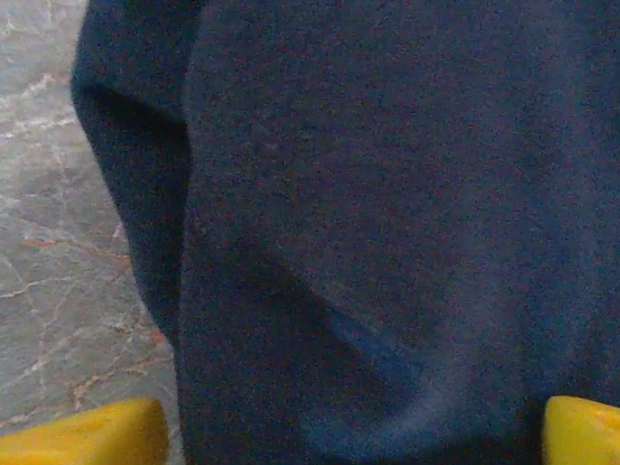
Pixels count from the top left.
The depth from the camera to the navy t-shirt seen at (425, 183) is 9 centimetres.
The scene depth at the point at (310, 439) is 9 centimetres.
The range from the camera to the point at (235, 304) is 9 centimetres.
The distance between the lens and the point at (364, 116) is 9 centimetres.
